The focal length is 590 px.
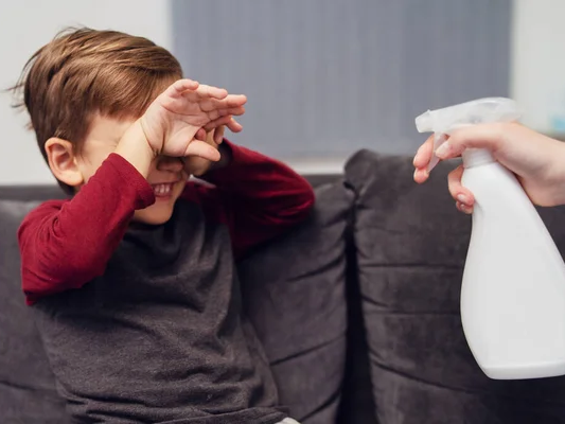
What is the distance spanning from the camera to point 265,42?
1.66m

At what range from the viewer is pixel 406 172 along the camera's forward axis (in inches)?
39.9

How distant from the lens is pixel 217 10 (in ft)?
5.38

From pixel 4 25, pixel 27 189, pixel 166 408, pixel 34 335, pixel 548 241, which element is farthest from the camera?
pixel 4 25

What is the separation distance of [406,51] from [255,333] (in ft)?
3.48

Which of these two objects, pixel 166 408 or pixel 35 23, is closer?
pixel 166 408

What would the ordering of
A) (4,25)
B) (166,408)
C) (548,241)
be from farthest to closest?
(4,25), (166,408), (548,241)

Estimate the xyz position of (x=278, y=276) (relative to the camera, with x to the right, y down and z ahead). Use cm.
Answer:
(-1, 11, 103)

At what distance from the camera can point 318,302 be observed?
1017 mm

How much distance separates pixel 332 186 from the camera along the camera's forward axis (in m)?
1.09

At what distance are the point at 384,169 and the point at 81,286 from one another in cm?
54

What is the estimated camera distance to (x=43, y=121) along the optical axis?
2.92ft

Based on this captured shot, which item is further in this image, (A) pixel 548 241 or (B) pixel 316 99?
(B) pixel 316 99

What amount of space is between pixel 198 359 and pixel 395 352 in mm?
335

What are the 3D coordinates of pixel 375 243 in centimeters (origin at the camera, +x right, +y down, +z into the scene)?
(16, 5, 102)

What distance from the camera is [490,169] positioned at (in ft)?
2.25

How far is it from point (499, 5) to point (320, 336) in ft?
4.01

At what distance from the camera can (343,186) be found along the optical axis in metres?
1.10

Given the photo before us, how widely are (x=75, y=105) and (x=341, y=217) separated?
0.48 m

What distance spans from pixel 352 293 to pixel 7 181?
99 centimetres

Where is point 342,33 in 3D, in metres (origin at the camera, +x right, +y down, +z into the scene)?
(0.17, -0.51, 1.69)

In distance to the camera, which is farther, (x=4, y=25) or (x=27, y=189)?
(x=4, y=25)

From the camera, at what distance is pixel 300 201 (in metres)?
1.01
